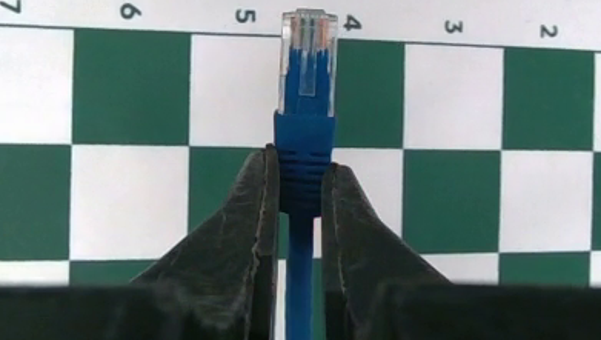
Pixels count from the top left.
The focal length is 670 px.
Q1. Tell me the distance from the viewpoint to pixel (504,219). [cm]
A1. roughly 24.1 cm

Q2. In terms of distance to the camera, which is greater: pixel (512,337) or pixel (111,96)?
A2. pixel (111,96)

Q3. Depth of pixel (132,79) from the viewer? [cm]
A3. roughly 21.4 cm

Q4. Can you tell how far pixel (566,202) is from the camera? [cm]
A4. roughly 24.4 cm

